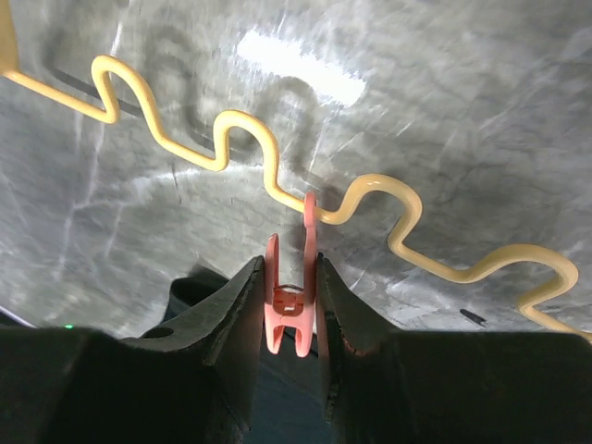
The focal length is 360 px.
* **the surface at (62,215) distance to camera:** 226 mm
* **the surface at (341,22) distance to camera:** 104 mm
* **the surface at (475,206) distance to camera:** 119 mm
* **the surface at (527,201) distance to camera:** 112 mm
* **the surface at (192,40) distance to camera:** 125 mm
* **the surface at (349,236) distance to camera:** 147 mm
